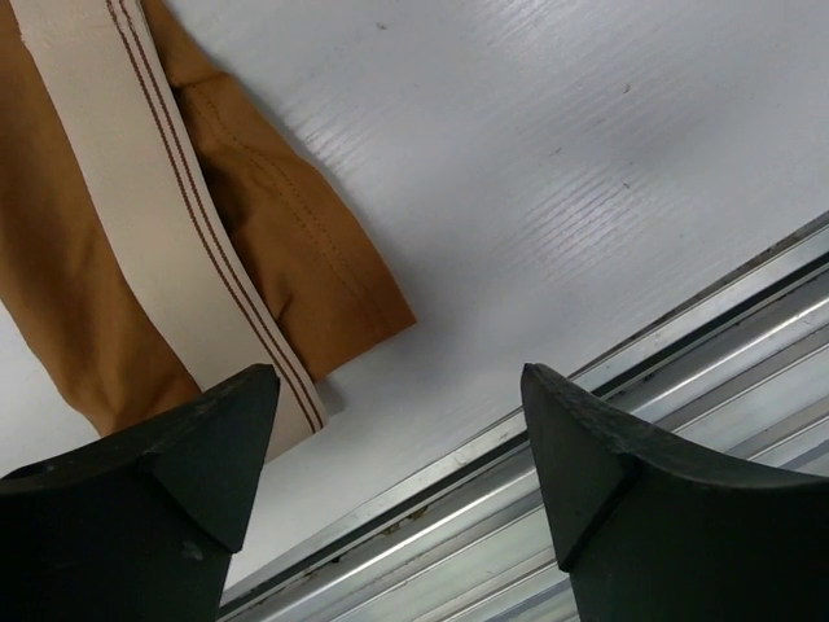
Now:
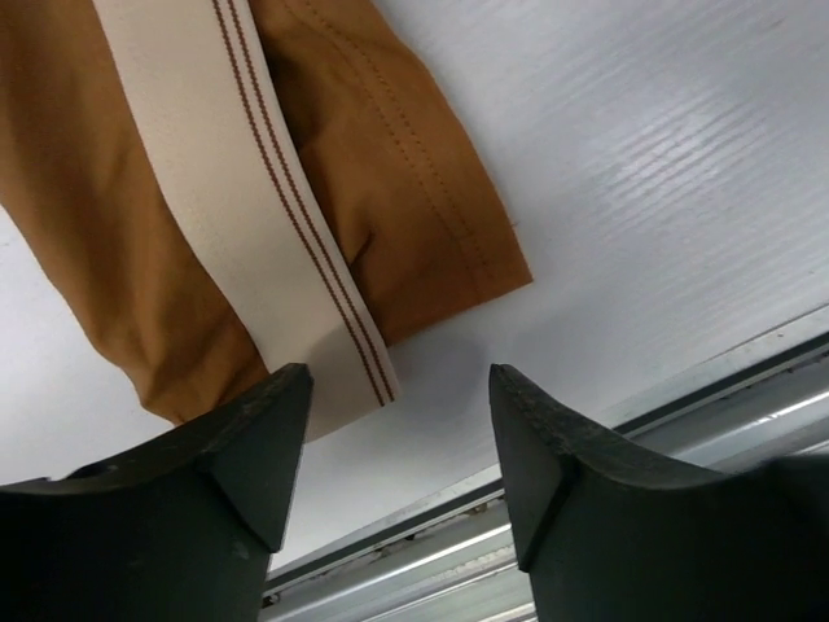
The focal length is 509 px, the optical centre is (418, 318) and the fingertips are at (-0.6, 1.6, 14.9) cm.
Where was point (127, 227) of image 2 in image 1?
[93, 301]
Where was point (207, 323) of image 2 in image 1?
[161, 374]
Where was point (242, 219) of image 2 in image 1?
[183, 291]
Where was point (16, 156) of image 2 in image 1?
[6, 255]
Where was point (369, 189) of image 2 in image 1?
[286, 261]
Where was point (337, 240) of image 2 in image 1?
[264, 300]
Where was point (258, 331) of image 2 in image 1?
[202, 378]
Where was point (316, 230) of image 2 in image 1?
[247, 292]
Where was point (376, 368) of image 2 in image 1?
[306, 400]
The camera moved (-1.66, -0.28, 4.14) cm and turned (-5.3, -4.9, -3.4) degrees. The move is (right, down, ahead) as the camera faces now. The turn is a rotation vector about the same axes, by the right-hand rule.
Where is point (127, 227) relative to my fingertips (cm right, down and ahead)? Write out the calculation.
In image 1: (93, 301)
Lens distortion: small, but the point shifts too little to triangulate reliably
Depth ≈ 14.3 cm
Right of the camera = (x - centre x) * depth / focal length = (127 - 418) * 14.3 / 509 = -8.2 cm
Down from the camera = (y - centre y) * depth / focal length = (227 - 318) * 14.3 / 509 = -2.6 cm
Offset = (right, down, depth) - fingertips = (-8.2, -2.6, 14.3) - (-0.6, 1.6, 14.9) = (-7.6, -4.2, -0.6) cm
Is that point where the fingertips would close? no
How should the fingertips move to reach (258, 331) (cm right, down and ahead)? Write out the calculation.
In image 1: (202, 378)
Lens distortion: small, but the point shifts too little to triangulate reliably
Depth ≈ 14.7 cm
Right of the camera = (x - centre x) * depth / focal length = (258 - 418) * 14.7 / 509 = -4.6 cm
Down from the camera = (y - centre y) * depth / focal length = (331 - 318) * 14.7 / 509 = 0.4 cm
Offset = (right, down, depth) - fingertips = (-4.6, 0.4, 14.7) - (-0.6, 1.6, 14.9) = (-4.0, -1.2, -0.2) cm
Is that point where the fingertips would close? maybe
